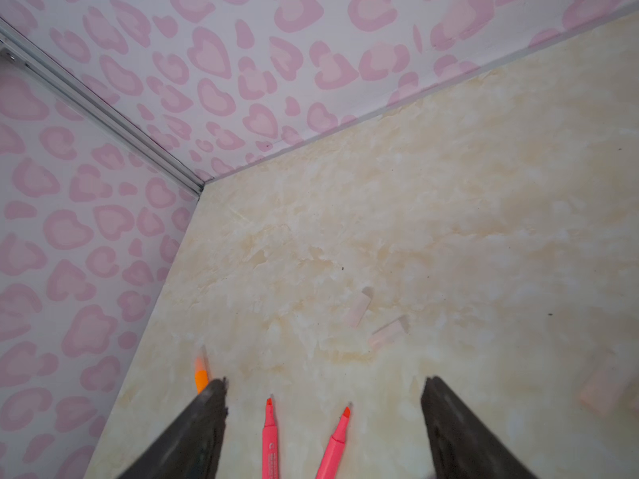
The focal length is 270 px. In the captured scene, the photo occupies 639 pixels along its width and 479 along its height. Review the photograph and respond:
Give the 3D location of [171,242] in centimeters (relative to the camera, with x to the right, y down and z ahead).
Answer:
(-36.9, 0.8, 67.5)

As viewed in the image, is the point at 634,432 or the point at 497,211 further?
the point at 497,211

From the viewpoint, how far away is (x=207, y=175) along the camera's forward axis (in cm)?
70.9

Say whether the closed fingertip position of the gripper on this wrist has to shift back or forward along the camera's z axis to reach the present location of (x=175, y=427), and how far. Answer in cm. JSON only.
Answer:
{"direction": "back", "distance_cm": 2.3}

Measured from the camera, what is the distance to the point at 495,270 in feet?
0.80

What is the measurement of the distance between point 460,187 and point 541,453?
228 millimetres

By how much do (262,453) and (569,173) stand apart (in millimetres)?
404

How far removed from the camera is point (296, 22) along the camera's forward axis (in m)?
0.39

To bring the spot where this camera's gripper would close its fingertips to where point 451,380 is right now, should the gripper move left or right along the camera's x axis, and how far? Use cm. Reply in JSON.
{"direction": "right", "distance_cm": 11.2}

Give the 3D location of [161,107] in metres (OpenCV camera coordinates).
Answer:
(-0.322, -0.251, 0.552)

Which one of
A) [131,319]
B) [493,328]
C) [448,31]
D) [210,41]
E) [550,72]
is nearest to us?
[493,328]

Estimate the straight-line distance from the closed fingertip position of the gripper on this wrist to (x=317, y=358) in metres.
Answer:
0.22

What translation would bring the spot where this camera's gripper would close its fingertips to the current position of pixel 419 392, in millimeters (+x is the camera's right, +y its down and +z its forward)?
(88, 76, 140)

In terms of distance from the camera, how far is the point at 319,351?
0.996 ft

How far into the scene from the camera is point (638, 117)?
0.785ft

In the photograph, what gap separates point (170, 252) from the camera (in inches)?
26.37

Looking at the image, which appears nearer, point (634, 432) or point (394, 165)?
point (634, 432)

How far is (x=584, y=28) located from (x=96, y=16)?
2.256 ft

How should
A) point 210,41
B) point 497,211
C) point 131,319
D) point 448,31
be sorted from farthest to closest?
point 131,319, point 210,41, point 448,31, point 497,211

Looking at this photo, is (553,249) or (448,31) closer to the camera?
(553,249)

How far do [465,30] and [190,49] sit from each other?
41.8cm

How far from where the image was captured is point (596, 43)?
0.959 ft

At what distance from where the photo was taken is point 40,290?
47.8 cm

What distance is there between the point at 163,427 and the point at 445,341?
397 millimetres

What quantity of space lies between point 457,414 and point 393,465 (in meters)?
0.20

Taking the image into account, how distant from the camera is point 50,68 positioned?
1.632 ft

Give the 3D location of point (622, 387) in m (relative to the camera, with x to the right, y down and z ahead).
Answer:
(0.200, 0.092, 0.173)
